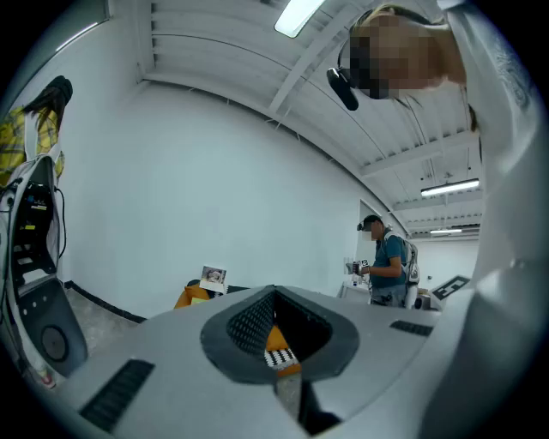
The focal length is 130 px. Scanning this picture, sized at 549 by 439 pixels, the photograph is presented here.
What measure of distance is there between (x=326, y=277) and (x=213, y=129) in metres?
2.411

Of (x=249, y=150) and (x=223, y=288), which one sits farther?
(x=249, y=150)

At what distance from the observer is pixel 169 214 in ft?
3.171

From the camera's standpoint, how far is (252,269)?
1258 millimetres

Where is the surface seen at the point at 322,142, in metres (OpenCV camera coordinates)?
(0.781, -1.245, 1.790)

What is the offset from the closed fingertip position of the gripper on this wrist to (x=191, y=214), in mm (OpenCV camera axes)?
(-749, -112, 950)

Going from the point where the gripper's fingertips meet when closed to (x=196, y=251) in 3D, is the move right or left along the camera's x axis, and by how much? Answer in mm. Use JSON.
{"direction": "left", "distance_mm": 699}

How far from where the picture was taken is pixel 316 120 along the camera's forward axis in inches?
61.01

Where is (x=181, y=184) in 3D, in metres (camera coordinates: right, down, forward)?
(-0.859, -0.342, 1.037)

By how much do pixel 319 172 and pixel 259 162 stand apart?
3.283ft

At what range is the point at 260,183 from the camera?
1.410 meters

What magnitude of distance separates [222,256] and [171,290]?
1.879ft

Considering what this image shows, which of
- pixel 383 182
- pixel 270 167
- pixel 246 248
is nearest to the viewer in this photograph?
pixel 246 248

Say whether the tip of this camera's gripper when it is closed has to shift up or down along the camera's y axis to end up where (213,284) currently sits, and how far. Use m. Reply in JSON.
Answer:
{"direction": "down", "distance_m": 0.511}

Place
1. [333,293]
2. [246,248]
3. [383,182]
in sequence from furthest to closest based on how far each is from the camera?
[383,182]
[333,293]
[246,248]

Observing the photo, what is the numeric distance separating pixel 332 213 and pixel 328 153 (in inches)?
38.99

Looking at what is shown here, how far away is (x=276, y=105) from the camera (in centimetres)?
128.9

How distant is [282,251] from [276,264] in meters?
0.159

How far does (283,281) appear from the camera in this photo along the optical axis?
1399 mm

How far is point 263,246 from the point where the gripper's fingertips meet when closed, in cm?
125.6

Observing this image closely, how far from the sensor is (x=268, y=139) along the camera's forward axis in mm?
1542

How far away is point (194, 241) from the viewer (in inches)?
41.21

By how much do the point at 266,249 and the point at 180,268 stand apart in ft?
2.773

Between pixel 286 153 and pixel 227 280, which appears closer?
pixel 227 280

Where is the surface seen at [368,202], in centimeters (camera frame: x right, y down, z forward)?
(222.7, -43.5, 262.7)

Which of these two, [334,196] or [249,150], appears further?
[334,196]

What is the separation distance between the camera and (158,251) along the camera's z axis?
0.886 m
